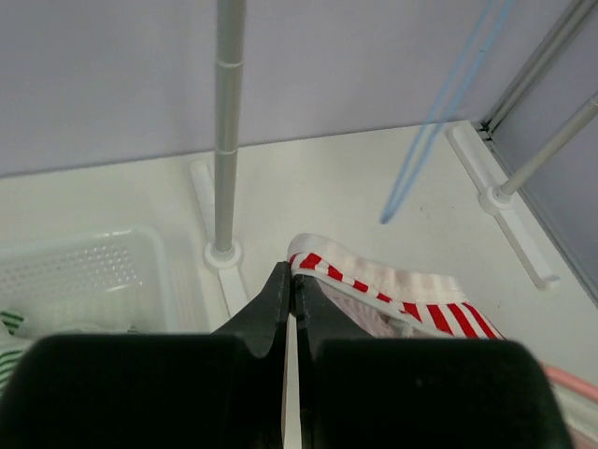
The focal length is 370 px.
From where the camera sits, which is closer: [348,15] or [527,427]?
[527,427]

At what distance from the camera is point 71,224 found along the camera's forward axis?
56.8 cm

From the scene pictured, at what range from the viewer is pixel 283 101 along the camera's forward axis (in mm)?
628

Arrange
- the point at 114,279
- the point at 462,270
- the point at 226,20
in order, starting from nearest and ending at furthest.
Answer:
1. the point at 226,20
2. the point at 114,279
3. the point at 462,270

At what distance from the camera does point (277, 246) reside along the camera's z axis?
0.60m

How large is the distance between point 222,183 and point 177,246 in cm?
22.1

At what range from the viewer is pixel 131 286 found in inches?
20.64

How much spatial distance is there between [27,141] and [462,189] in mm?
755

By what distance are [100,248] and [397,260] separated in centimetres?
44.7

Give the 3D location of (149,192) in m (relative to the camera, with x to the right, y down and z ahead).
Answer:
(-0.256, -0.061, 0.618)

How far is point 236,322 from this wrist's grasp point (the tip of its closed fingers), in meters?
0.06

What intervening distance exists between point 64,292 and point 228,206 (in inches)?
10.54

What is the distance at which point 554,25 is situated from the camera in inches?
25.79

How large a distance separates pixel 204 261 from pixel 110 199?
0.653ft

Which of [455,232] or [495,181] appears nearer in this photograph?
[455,232]

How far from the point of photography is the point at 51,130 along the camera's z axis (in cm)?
54.3

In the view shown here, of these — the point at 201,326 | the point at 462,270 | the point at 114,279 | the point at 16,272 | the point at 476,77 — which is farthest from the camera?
the point at 476,77

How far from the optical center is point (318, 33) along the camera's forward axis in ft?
1.75

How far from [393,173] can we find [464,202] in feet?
0.48

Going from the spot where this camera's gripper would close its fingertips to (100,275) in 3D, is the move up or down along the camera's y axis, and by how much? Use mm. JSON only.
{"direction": "down", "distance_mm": 46}

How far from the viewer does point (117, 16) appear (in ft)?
1.42

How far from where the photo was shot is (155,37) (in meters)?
0.47

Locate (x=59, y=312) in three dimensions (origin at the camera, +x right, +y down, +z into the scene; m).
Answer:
(-0.329, 0.116, 0.492)

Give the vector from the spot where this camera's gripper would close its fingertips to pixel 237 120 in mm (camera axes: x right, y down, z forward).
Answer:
(-55, -117, 181)

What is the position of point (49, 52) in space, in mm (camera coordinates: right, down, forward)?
(-311, -217, 448)

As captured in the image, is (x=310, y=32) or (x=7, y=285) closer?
(x=7, y=285)

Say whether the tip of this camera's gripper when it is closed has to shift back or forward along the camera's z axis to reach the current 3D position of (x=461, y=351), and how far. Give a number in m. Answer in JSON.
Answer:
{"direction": "back", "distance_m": 0.114}
